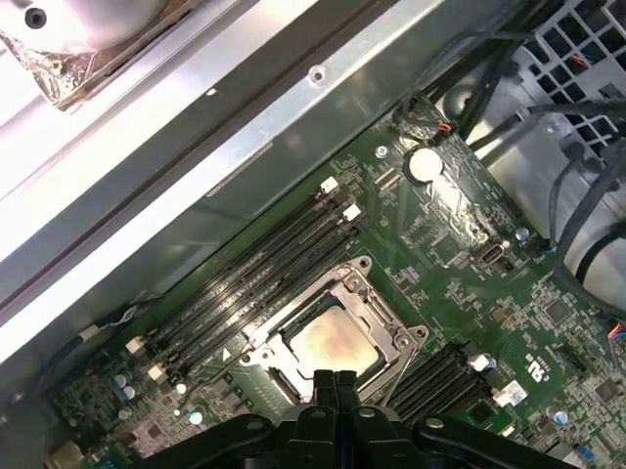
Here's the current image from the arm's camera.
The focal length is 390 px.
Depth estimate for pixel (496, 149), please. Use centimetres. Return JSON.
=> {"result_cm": 25.4}
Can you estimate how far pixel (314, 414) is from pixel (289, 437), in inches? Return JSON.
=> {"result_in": 0.4}
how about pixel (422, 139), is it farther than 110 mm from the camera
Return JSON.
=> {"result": true}
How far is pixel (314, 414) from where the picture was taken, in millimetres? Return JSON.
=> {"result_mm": 112}
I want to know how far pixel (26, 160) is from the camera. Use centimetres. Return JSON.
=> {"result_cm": 26.4}
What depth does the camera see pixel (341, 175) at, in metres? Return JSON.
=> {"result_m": 0.240}
